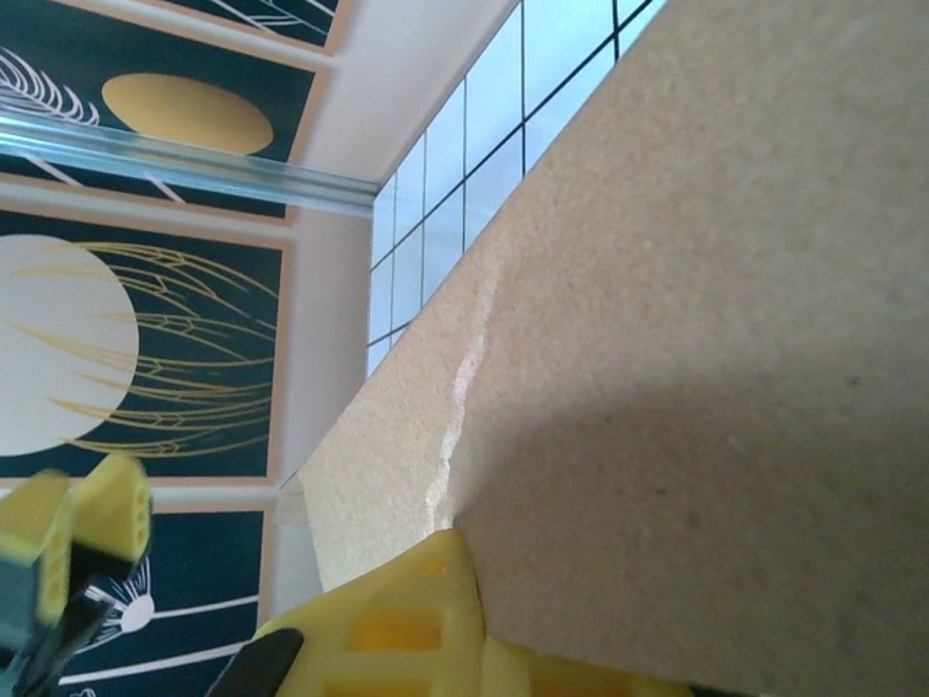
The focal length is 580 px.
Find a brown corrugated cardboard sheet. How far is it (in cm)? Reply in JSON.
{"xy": [656, 395], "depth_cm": 6.0}
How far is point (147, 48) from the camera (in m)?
0.542
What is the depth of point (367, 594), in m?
0.071
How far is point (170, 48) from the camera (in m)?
0.541
